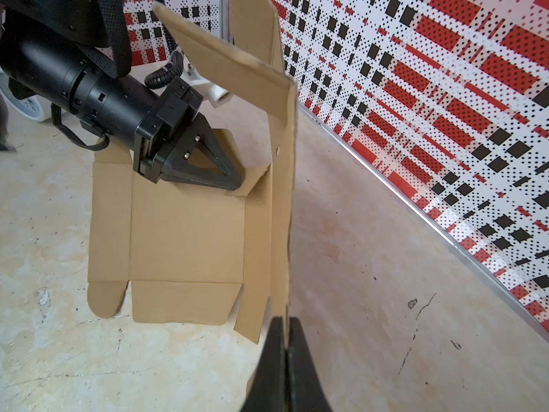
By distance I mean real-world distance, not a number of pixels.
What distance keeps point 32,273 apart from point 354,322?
0.431 metres

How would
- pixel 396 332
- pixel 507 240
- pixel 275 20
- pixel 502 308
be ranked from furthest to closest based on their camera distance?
pixel 507 240 → pixel 502 308 → pixel 396 332 → pixel 275 20

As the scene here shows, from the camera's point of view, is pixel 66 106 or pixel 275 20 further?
pixel 66 106

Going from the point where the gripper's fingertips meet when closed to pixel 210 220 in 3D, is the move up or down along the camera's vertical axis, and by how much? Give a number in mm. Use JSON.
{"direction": "up", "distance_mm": 32}

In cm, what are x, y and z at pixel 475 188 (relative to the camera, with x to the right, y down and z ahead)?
(37.1, -3.1, 41.5)

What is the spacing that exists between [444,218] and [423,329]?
0.786 feet

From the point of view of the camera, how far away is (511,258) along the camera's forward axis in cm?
42.1

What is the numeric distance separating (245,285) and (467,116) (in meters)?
0.435

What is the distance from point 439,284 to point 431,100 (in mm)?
303

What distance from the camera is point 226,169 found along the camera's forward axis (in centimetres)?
25.8

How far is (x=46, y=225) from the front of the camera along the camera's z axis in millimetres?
334

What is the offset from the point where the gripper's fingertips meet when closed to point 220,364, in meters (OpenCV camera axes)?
(-0.066, 0.130, 0.189)

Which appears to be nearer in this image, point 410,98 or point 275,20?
point 275,20

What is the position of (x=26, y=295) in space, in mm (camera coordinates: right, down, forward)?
(-299, 101, 288)

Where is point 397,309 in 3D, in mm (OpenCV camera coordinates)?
(191, 149, 356)

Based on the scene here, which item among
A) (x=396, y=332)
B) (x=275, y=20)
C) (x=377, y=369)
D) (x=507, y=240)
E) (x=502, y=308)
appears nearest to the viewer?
(x=275, y=20)

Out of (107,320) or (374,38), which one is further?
(374,38)

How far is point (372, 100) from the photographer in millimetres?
487

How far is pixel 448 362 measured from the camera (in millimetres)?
329

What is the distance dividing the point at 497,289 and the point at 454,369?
0.624ft

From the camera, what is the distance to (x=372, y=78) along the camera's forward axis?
1.524 feet

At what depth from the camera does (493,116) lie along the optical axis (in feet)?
1.145

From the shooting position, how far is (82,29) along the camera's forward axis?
0.167 metres

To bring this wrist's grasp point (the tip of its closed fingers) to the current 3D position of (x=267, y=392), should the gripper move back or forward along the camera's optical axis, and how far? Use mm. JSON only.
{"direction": "back", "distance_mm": 35}

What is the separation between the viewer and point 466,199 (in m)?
0.438

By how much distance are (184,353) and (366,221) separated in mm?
347

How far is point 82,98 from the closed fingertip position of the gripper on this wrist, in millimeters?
227
